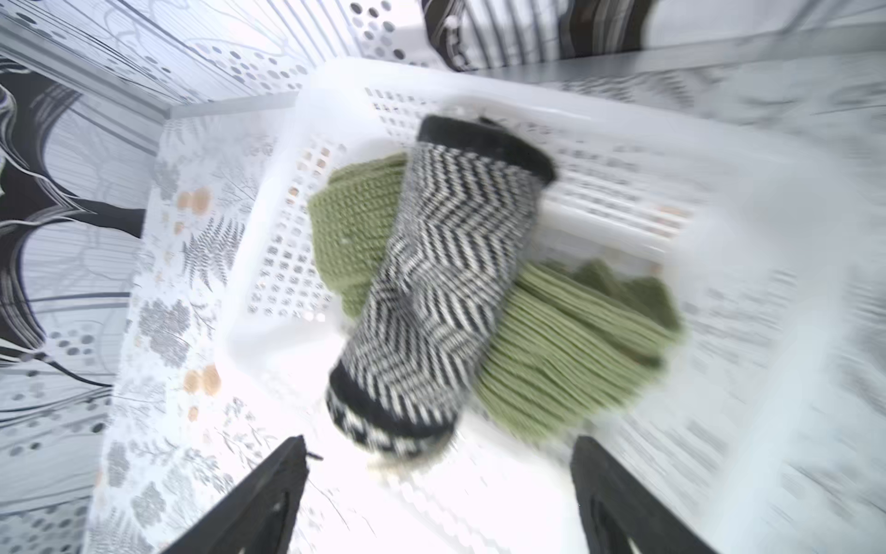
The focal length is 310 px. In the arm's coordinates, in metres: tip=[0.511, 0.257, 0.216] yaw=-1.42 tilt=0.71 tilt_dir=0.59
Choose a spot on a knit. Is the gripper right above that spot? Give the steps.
Knit: pixel (583, 337)
Spot straight below the gripper: (504, 388)
Gap right in the picture ≈ 0.051 m
Gap up in the picture ≈ 0.033 m
Picture right, in the arm's axes = (cos(yaw), sin(yaw)) = (cos(-1.42), sin(-1.42)) = (0.150, -0.989)
Picture up, in the arm's axes = (-sin(yaw), cos(yaw)) = (0.989, 0.150)
Move = gap right * picture right + gap up * picture up = 0.051 * (0.150, -0.989) + 0.033 * (0.989, 0.150) = (0.040, -0.045) m
New position = tip + move = (0.511, 0.257) + (0.040, -0.045) = (0.551, 0.212) m
Length of the move = sqrt(0.040^2 + (-0.045)^2) = 0.060 m
Lined up (within 0.02 m)? 0.060 >= 0.02, so no
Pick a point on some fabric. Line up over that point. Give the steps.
Fabric: pixel (475, 177)
Spot straight below the gripper: (504, 388)
Gap right in the picture ≈ -0.005 m
Gap up in the picture ≈ 0.119 m
Picture right, in the arm's axes = (cos(yaw), sin(yaw)) = (cos(-1.42), sin(-1.42)) = (0.150, -0.989)
Picture up, in the arm's axes = (-sin(yaw), cos(yaw)) = (0.989, 0.150)
Move = gap right * picture right + gap up * picture up = -0.005 * (0.150, -0.989) + 0.119 * (0.989, 0.150) = (0.117, 0.023) m
New position = tip + move = (0.511, 0.257) + (0.117, 0.023) = (0.628, 0.280) m
Length of the move = sqrt(0.117^2 + 0.023^2) = 0.119 m
Lined up before moving (within 0.02 m)? 0.119 >= 0.02, so no
